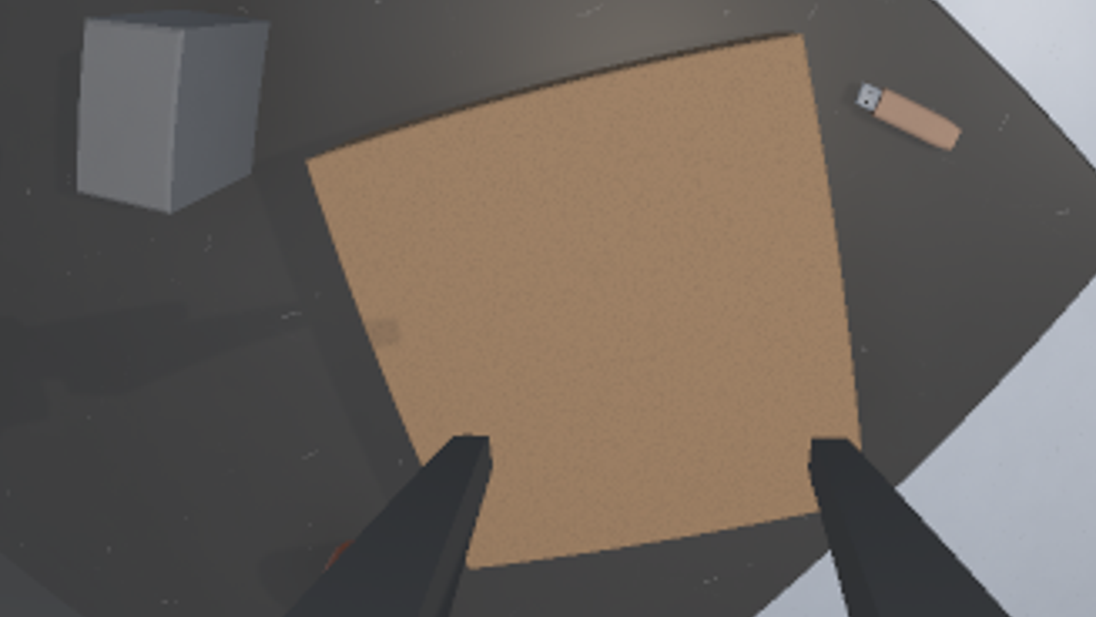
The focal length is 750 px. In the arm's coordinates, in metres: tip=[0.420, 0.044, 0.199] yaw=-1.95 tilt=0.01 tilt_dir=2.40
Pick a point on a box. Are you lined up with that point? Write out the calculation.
Box: pixel (608, 293)
Going straight down, the gripper lands at: (652, 265)
Error right in the picture ~ -0.014 m
Error up in the picture ~ -0.010 m
Picture right, in the arm's axes = (cos(yaw), sin(yaw)) = (cos(-1.95), sin(-1.95)) = (-0.370, -0.929)
Picture up, in the arm's axes = (-sin(yaw), cos(yaw)) = (0.929, -0.370)
Move = error right * picture right + error up * picture up = -0.014 * (-0.370, -0.929) + (-0.010) * (0.929, -0.370) = (-0.004, 0.017) m
New position = tip + move = (0.420, 0.044) + (-0.004, 0.017) = (0.416, 0.061) m
Distance to move = sqrt((-0.004)**2 + 0.017**2) = 0.017 m
Lined up (within 0.02 m)? 0.017 < 0.02, so yes
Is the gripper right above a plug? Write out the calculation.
Plug: pixel (909, 115)
Going straight down, the gripper lands at: (652, 265)
Error right in the picture ~ 0.090 m
Error up in the picture ~ 0.048 m
Picture right, in the arm's axes = (cos(yaw), sin(yaw)) = (cos(-1.95), sin(-1.95)) = (-0.370, -0.929)
Picture up, in the arm's axes = (-sin(yaw), cos(yaw)) = (0.929, -0.370)
Move = error right * picture right + error up * picture up = 0.090 * (-0.370, -0.929) + 0.048 * (0.929, -0.370) = (0.011, -0.101) m
New position = tip + move = (0.420, 0.044) + (0.011, -0.101) = (0.431, -0.057) m
Distance to move = sqrt(0.011**2 + (-0.101)**2) = 0.102 m
Lined up (within 0.02 m)? 0.102 >= 0.02, so no
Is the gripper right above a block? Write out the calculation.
Block: pixel (169, 105)
Going straight down, the gripper lands at: (652, 265)
Error right in the picture ~ -0.151 m
Error up in the picture ~ 0.062 m
Picture right, in the arm's axes = (cos(yaw), sin(yaw)) = (cos(-1.95), sin(-1.95)) = (-0.370, -0.929)
Picture up, in the arm's axes = (-sin(yaw), cos(yaw)) = (0.929, -0.370)
Move = error right * picture right + error up * picture up = -0.151 * (-0.370, -0.929) + 0.062 * (0.929, -0.370) = (0.113, 0.117) m
New position = tip + move = (0.420, 0.044) + (0.113, 0.117) = (0.533, 0.161) m
Distance to move = sqrt(0.113**2 + 0.117**2) = 0.163 m
Lined up (within 0.02 m)? 0.163 >= 0.02, so no
